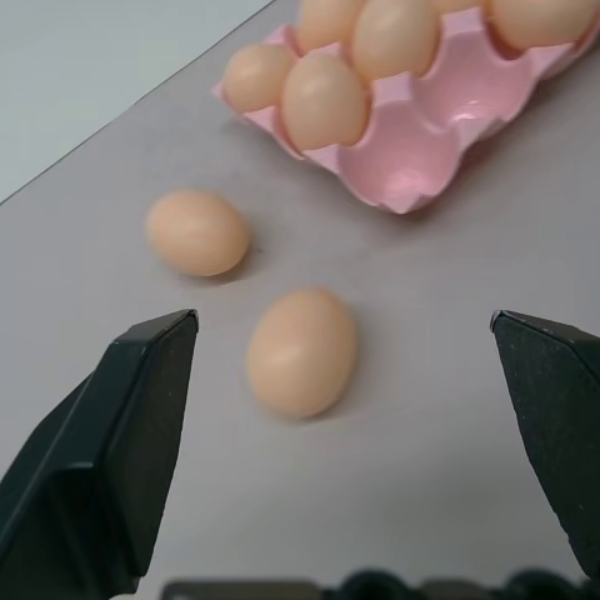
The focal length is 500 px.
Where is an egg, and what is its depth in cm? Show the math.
Position in the image: (303, 349)
Opposite edges: (274, 410), (332, 294)
Size in the image = √((332 − 274)² + (410 − 294)²) = 130 px
Real size ≈ 4.6 cm
Distance from the camera = focal length × real size / size in the image = 500 × 4.6 / 130 = 17.7 cm
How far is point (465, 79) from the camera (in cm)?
21.8
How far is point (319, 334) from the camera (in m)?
0.166
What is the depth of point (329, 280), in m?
0.211
